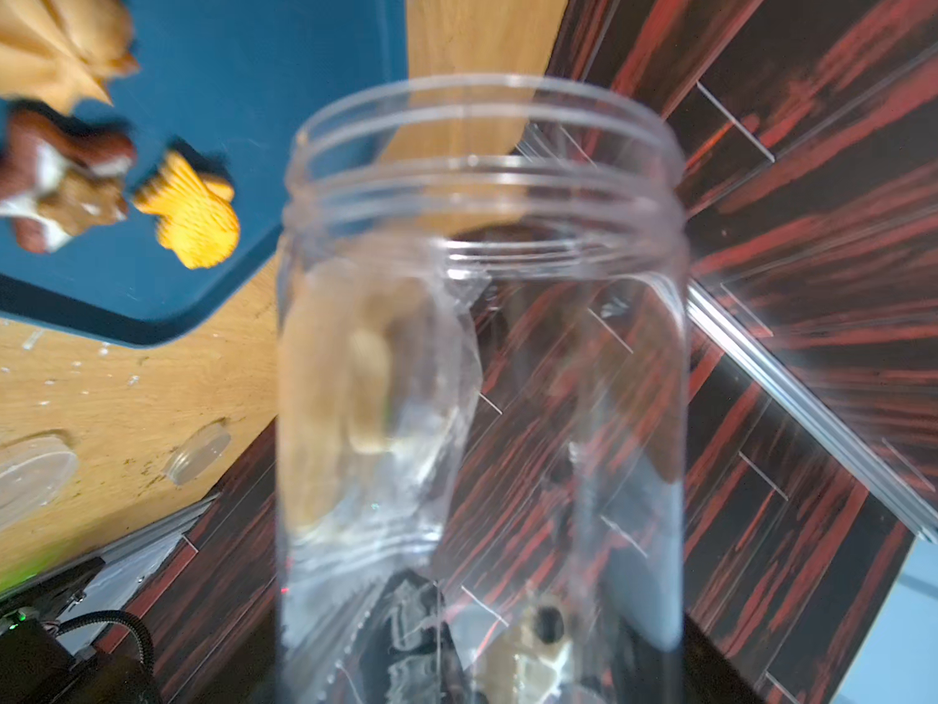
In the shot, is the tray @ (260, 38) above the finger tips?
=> yes
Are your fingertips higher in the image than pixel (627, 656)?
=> yes
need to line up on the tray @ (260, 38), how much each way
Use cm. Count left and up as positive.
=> (9.0, 11.4)
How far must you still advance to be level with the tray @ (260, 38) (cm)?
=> 15.3
